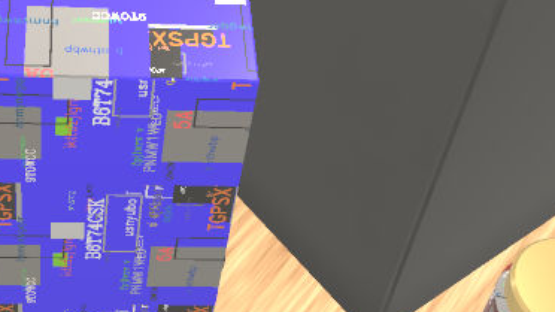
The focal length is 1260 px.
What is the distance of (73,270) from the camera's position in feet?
1.877

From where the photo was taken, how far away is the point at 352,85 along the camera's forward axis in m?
0.664

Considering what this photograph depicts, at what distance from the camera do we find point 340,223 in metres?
0.734

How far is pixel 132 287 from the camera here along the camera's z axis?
23.11 inches

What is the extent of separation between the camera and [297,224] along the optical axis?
773mm

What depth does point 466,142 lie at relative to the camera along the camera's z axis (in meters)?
0.640

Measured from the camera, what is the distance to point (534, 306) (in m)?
0.649

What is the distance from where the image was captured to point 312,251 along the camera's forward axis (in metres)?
0.774
